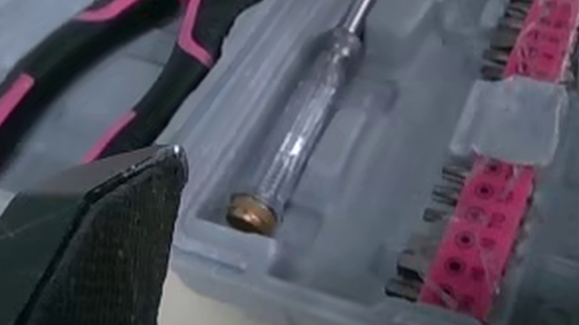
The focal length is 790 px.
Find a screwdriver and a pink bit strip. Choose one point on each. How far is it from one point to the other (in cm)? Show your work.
Screwdriver: pixel (256, 211), depth ≈ 20.0 cm
Pink bit strip: pixel (482, 232), depth ≈ 19.2 cm
Gap in the image plane ≈ 5.7 cm
Depth gap = 20.0 − 19.2 = 0.8 cm
Distance = √(gap in the image plane² + depth gap²) = √(5.7² + 0.8²) = 5.8 cm
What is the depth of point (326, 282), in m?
0.189
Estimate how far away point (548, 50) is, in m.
0.236
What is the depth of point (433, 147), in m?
0.217
